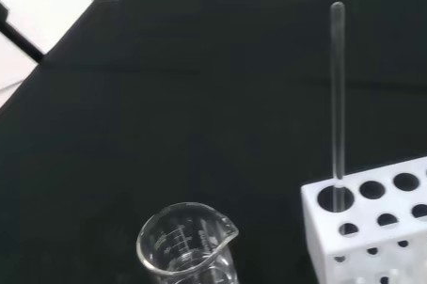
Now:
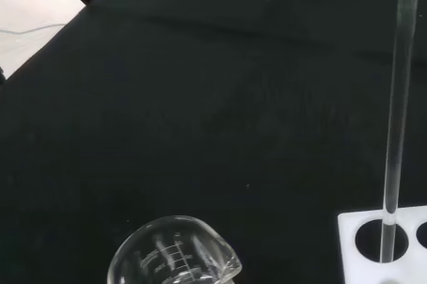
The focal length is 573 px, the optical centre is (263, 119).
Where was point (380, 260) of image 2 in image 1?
[335, 211]
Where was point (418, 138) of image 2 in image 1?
[344, 137]
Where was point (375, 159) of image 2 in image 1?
[315, 156]
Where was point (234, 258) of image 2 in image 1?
[231, 225]
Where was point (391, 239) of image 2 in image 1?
[341, 197]
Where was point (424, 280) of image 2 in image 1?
[370, 218]
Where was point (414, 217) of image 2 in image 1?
[355, 180]
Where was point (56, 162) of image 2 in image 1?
[43, 194]
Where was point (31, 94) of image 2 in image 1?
[5, 142]
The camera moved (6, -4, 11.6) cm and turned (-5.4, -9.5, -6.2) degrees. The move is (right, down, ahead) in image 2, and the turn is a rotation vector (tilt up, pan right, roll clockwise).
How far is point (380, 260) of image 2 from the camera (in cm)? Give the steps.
Same point in image 1: (335, 211)
Lens distortion: small
With the camera's turn undone = (335, 211) rotated by (5.4, 9.5, 6.2) degrees = (425, 171)
Parallax in y = 171 − 260 = -89 px
Pixels from centre = 171 − 119 = 52 px
Depth = (focal length × move down − pixels from centre × move ahead) ÷ parallax = (573 × (-4) − 52 × 11.6) ÷ (-89) = (-2292 − 603.2) ÷ (-89) = -2895.2 ÷ (-89) = 32.5 cm
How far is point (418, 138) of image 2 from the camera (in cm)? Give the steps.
Same point in image 1: (344, 137)
Lens distortion: small
With the camera's turn undone = (344, 137) rotated by (5.4, 9.5, 6.2) degrees = (445, 97)
Parallax in y = 97 − 138 = -41 px
Pixels from centre = 97 − 119 = -22 px
Depth = (focal length × move down − pixels from centre × move ahead) ÷ parallax = (573 × (-4) − (-22) × 11.6) ÷ (-41) = (-2292 − (-255.2)) ÷ (-41) = -2036.8 ÷ (-41) = 49.7 cm
